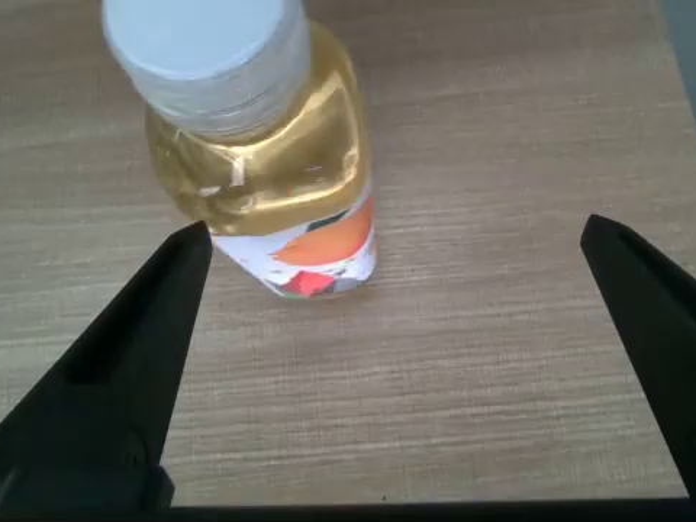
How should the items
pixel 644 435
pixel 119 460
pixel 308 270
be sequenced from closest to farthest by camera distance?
pixel 119 460 → pixel 308 270 → pixel 644 435

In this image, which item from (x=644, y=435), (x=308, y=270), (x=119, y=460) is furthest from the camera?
(x=644, y=435)

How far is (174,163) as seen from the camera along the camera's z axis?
5.21 inches

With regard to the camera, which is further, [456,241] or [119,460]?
[456,241]

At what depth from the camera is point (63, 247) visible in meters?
0.28

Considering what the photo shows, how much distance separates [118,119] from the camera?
30.3cm

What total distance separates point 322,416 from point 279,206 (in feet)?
0.47

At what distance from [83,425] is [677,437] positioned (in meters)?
0.10

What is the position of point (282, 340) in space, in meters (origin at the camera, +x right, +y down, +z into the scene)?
(-0.035, 0.042, 0.255)

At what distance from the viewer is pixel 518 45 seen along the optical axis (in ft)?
0.98

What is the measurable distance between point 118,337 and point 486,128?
25.3cm

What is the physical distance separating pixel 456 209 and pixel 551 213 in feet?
0.18

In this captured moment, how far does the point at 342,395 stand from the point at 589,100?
8.98 inches

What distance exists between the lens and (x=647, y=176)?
267 mm

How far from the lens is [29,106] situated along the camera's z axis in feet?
1.02

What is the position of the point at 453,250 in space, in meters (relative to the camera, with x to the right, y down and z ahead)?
(0.060, -0.006, 0.262)

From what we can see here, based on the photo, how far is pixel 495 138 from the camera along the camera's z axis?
0.918 feet

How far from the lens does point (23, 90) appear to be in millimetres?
316

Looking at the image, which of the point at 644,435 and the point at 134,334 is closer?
the point at 134,334

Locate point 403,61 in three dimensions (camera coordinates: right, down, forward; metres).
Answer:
(0.037, -0.128, 0.300)

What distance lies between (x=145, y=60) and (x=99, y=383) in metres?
0.07

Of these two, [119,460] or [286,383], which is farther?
[286,383]

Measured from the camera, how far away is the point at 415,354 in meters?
0.25
